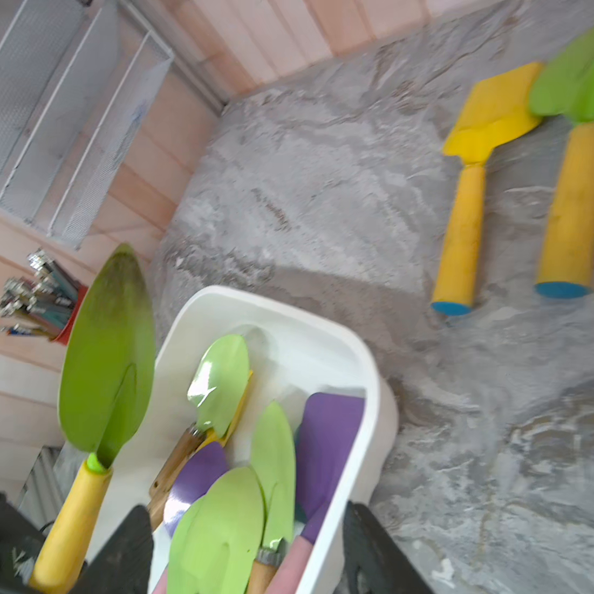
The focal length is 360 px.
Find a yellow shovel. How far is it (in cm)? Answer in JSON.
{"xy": [493, 120], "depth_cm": 26.5}
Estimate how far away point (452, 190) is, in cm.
29.8
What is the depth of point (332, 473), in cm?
27.1
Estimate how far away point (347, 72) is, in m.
0.454
